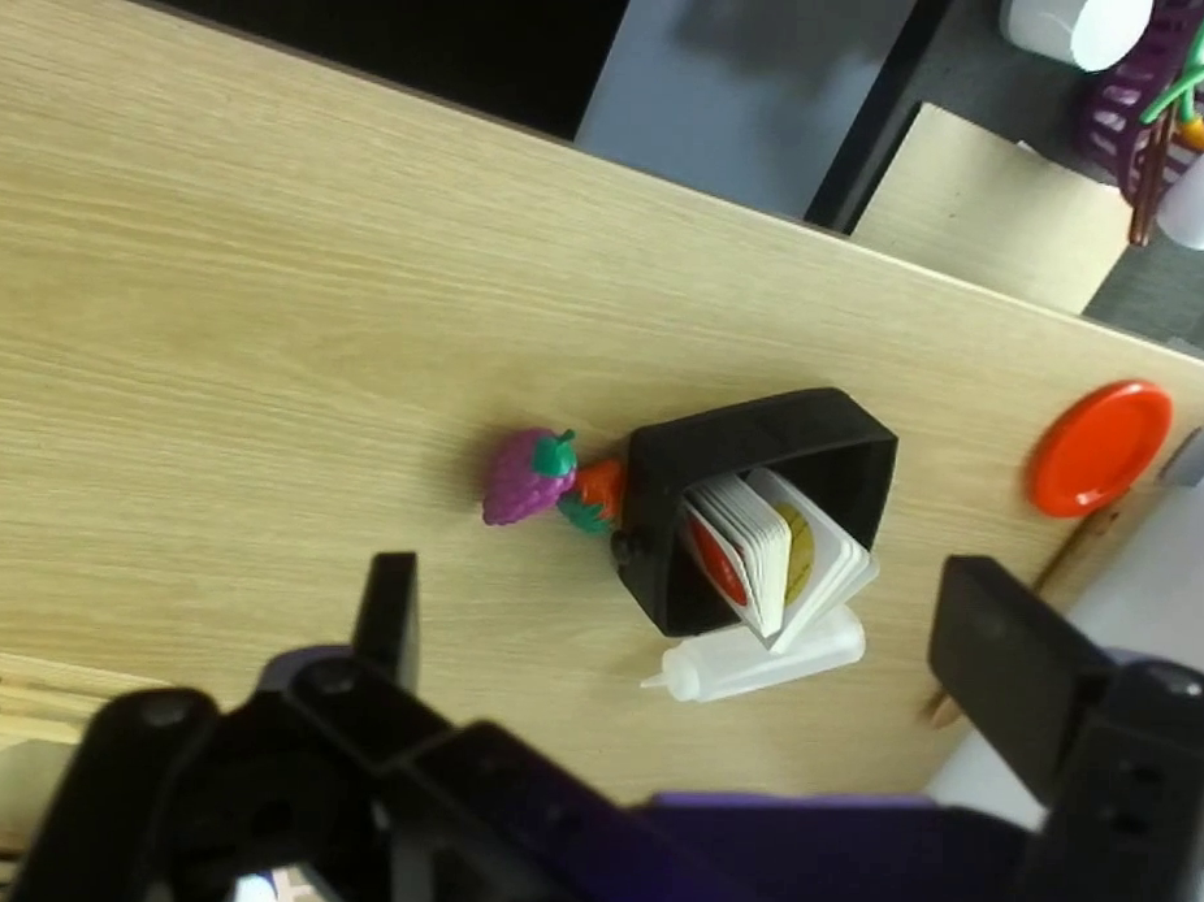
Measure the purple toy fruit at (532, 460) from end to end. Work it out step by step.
True size: about 5.6 cm
Edges: (526, 517), (537, 428)
Apparent size = sqrt((537 - 526)^2 + (517 - 428)^2) = 90 px
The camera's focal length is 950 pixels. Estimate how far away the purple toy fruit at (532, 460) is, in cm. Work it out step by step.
Distance from the camera = focal length * true size / apparent size = 950 * 5.6 / 90 = 59.1 cm
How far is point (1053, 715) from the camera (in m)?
0.128
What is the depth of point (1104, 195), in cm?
98.8
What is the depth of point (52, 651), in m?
0.577
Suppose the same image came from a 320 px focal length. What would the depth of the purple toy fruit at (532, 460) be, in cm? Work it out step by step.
Distance from the camera = focal length * true size / apparent size = 320 * 5.6 / 90 = 19.9 cm
